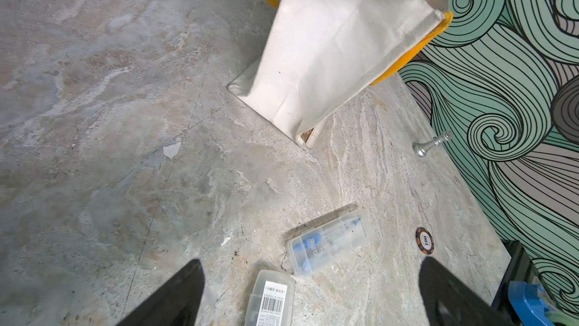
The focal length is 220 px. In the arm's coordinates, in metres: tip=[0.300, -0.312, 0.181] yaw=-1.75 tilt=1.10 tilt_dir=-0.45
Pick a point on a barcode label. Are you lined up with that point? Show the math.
Barcode label: pixel (273, 298)
Going straight down, the gripper lands at: (233, 279)
Offset right in the picture ≈ 0.038 m
Offset up in the picture ≈ -0.015 m
Picture right, in the arm's axes = (cos(yaw), sin(yaw)) = (cos(-1.75), sin(-1.75)) = (-0.178, -0.984)
Picture up, in the arm's axes = (-sin(yaw), cos(yaw)) = (0.984, -0.178)
Move = offset right × picture right + offset up × picture up = 0.038 × (-0.178, -0.984) + (-0.015) × (0.984, -0.178) = (-0.022, -0.035) m
Goal = tip + move = (0.300, -0.312) + (-0.022, -0.035) = (0.278, -0.347) m
Distance to move = √((-0.022)² + (-0.035)²) = 0.041 m
Lined up (within 0.02 m)? 0.041 ≥ 0.02, so no
